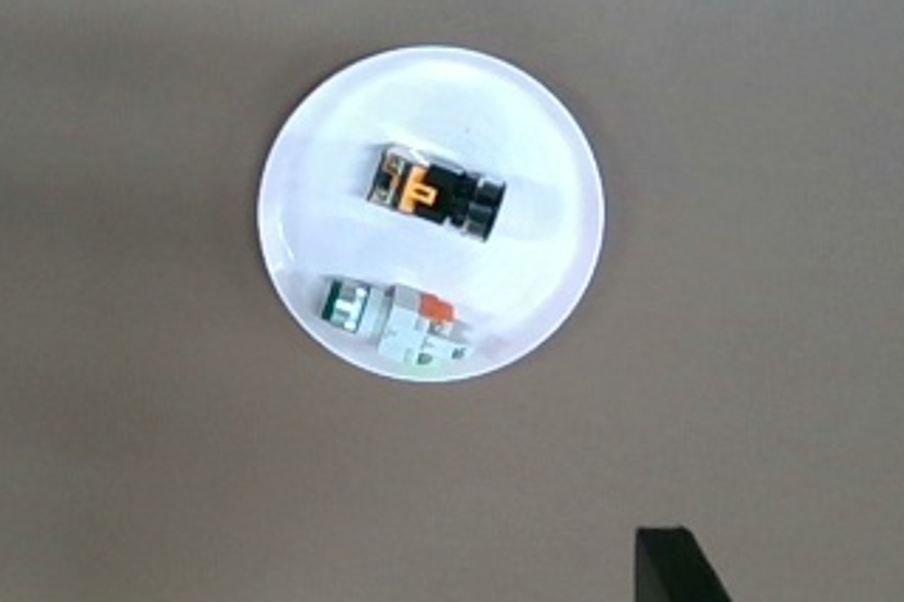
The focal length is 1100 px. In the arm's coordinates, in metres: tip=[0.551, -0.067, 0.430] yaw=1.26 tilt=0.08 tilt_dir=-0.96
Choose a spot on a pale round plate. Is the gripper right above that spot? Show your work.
Pale round plate: pixel (456, 105)
Where the gripper would land: (394, 121)
Error right in the image: about 0.033 m
Error up in the image: about 0.008 m
Image right, in the arm's axes = (cos(yaw), sin(yaw)) = (cos(1.26), sin(1.26)) = (0.306, 0.952)
Image up, in the arm's axes = (-sin(yaw), cos(yaw)) = (-0.952, 0.306)
Move = error right * image right + error up * image up = 0.033 * (0.306, 0.952) + 0.008 * (-0.952, 0.306) = (0.002, 0.034) m
Target = tip + move = (0.551, -0.067) + (0.002, 0.034) = (0.553, -0.033) m
Distance to move = sqrt(0.002^2 + 0.034^2) = 0.034 m
Lined up (within 0.02 m)? 0.034 >= 0.02, so no
